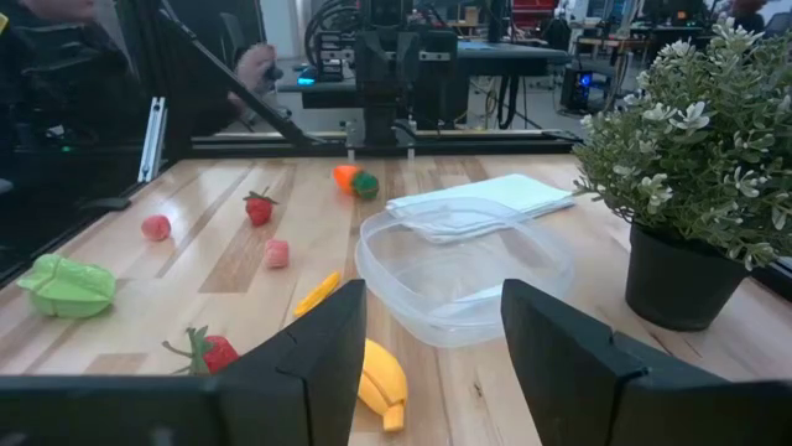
Operator: If someone behind the camera can't find the strawberry at 260,203, should I say check to the right or left of the banana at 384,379?
Robot: Left.
Operator: Scanning the photo from top to bottom, do you reach the strawberry at 260,203 after the banana?
Robot: No.
Operator: Which side of the strawberry at 260,203, right or left, should a spoon go if it must sit between the strawberry at 260,203 and the banana in the picture?
Robot: Right.
Operator: If your eyes travel down the frame, which of the banana or the strawberry at 260,203 is the final one they meet?
Robot: The banana.
Operator: Would the banana need a longer hook than the strawberry at 260,203 to pull it in to the camera?
Robot: No.
